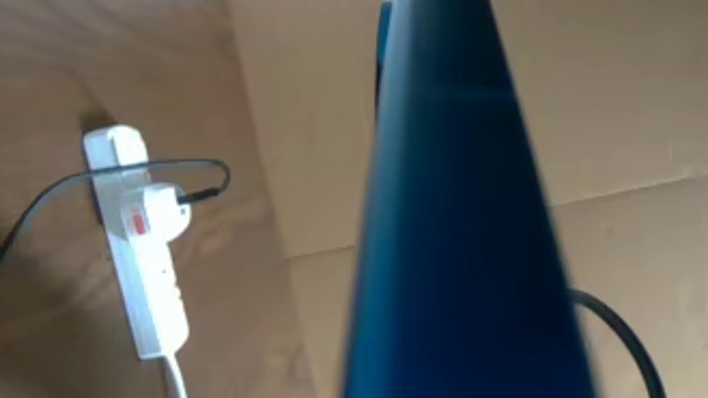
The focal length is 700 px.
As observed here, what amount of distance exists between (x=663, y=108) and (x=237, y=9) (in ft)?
2.033

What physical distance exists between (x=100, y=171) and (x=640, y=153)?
26.67 inches

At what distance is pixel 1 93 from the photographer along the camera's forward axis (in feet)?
1.770

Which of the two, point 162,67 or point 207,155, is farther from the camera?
point 207,155

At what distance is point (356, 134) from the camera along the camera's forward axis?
1.016 m

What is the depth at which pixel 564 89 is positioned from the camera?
3.060 ft

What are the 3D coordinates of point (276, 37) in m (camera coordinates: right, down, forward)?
(-0.109, -0.234, 1.026)

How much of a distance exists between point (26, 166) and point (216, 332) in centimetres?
31.5

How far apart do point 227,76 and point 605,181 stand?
54.4cm

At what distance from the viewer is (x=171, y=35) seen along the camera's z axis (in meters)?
0.838

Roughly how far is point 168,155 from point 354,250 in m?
0.364

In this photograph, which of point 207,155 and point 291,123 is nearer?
point 207,155

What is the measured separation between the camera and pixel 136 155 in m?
0.646

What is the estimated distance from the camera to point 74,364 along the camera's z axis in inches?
21.86

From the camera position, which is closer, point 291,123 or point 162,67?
point 162,67

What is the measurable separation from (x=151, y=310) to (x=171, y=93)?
0.277 m

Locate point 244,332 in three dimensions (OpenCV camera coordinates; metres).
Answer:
(-0.129, 0.160, 0.865)

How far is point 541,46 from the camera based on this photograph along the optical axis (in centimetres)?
93.2

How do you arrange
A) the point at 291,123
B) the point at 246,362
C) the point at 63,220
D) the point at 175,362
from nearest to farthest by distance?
the point at 63,220
the point at 175,362
the point at 246,362
the point at 291,123

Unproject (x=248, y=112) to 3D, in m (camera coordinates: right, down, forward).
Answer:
(-0.149, -0.125, 1.033)

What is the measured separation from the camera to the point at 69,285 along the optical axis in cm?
57.1

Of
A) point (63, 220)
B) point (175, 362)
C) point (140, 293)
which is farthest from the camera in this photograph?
point (175, 362)

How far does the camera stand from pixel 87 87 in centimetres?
65.0
